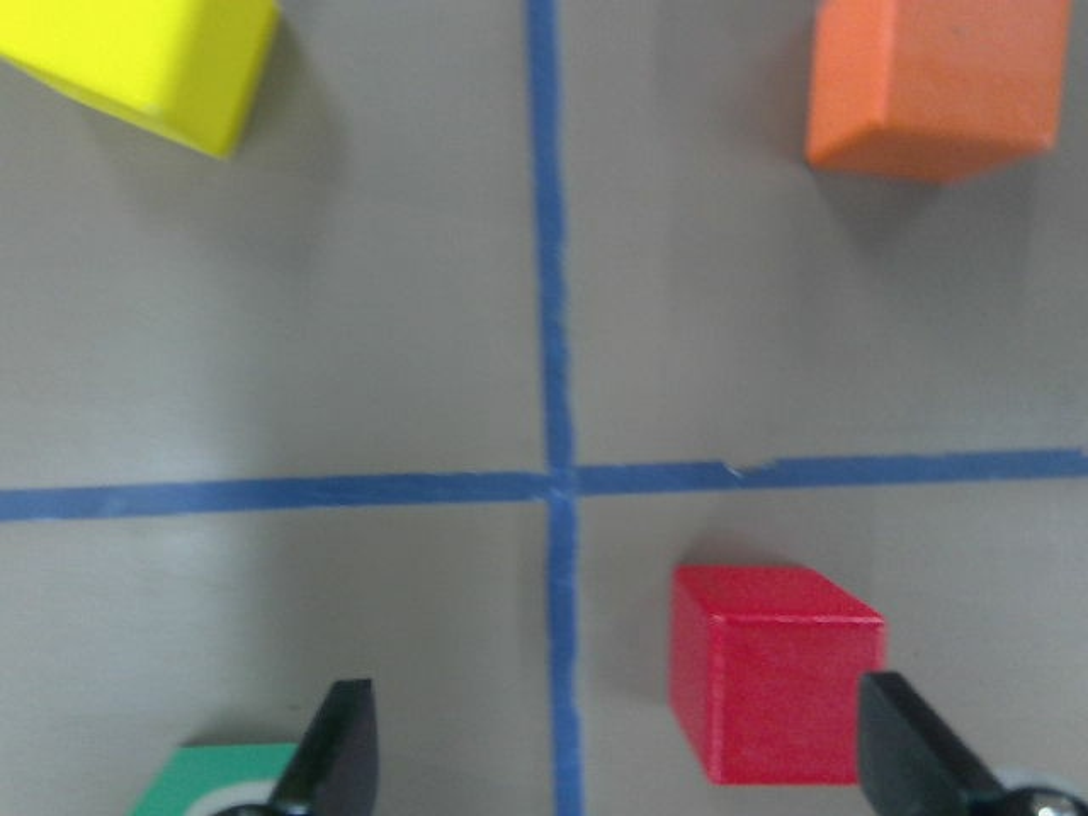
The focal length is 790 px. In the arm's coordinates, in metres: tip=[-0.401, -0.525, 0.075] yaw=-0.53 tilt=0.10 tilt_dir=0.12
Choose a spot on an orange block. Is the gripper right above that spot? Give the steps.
Orange block: pixel (930, 89)
Going straight down, the gripper lands at: (566, 573)
Gap right in the picture ≈ 0.090 m
Gap up in the picture ≈ 0.135 m
Picture right, in the arm's axes = (cos(yaw), sin(yaw)) = (cos(-0.53), sin(-0.53)) = (0.863, -0.506)
Picture up, in the arm's axes = (-sin(yaw), cos(yaw)) = (0.506, 0.863)
Move = gap right * picture right + gap up * picture up = 0.090 * (0.863, -0.506) + 0.135 * (0.506, 0.863) = (0.146, 0.071) m
New position = tip + move = (-0.401, -0.525) + (0.146, 0.071) = (-0.255, -0.454) m
Distance to move = sqrt(0.146^2 + 0.071^2) = 0.162 m
Lined up (within 0.02 m)? 0.162 >= 0.02, so no
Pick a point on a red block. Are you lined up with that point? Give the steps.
Red block: pixel (776, 645)
Going straight down, the gripper lands at: (566, 573)
Gap right in the picture ≈ 0.051 m
Gap up in the picture ≈ -0.008 m
Picture right, in the arm's axes = (cos(yaw), sin(yaw)) = (cos(-0.53), sin(-0.53)) = (0.863, -0.506)
Picture up, in the arm's axes = (-sin(yaw), cos(yaw)) = (0.506, 0.863)
Move = gap right * picture right + gap up * picture up = 0.051 * (0.863, -0.506) + (-0.008) * (0.506, 0.863) = (0.040, -0.033) m
New position = tip + move = (-0.401, -0.525) + (0.040, -0.033) = (-0.361, -0.558) m
Distance to move = sqrt(0.040^2 + (-0.033)^2) = 0.052 m
Lined up (within 0.02 m)? 0.052 >= 0.02, so no
